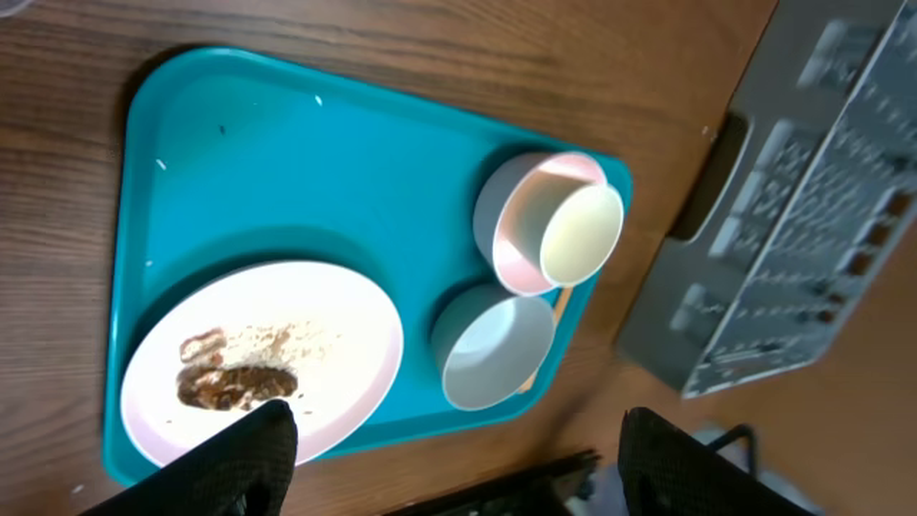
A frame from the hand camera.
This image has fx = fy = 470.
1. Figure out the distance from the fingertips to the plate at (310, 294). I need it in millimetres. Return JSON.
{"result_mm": 247}
